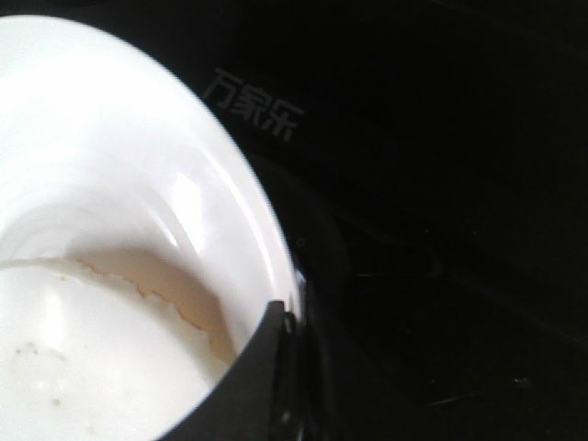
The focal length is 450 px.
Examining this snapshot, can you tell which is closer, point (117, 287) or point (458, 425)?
point (117, 287)

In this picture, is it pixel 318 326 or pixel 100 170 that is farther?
pixel 100 170

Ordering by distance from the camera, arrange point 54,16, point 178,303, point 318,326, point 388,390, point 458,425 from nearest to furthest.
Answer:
1. point 388,390
2. point 318,326
3. point 178,303
4. point 458,425
5. point 54,16

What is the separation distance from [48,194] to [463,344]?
6.21 inches

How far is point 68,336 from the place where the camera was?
128 millimetres

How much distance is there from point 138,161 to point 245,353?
7.6 cm

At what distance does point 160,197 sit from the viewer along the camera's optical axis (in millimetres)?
135

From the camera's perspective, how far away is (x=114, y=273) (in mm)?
140

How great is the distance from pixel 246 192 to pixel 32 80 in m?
0.078

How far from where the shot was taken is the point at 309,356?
89mm

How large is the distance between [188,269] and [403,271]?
0.298 ft

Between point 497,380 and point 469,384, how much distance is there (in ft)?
0.034

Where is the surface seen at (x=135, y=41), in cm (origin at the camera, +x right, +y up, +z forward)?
(-7.5, 8.1, 21.9)

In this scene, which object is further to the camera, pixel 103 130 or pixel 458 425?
pixel 458 425

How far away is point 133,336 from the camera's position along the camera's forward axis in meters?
0.123

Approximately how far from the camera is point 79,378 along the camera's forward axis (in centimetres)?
12.7

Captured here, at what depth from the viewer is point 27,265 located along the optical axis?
14.1cm

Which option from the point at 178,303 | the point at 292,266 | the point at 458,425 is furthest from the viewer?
the point at 458,425

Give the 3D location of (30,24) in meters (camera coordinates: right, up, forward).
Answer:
(-0.074, 0.053, 0.130)

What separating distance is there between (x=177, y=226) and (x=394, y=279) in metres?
0.093

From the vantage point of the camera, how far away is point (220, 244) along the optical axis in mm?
129

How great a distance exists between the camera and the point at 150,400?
12.1 centimetres

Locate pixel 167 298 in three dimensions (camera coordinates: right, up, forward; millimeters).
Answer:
(-37, -26, 135)
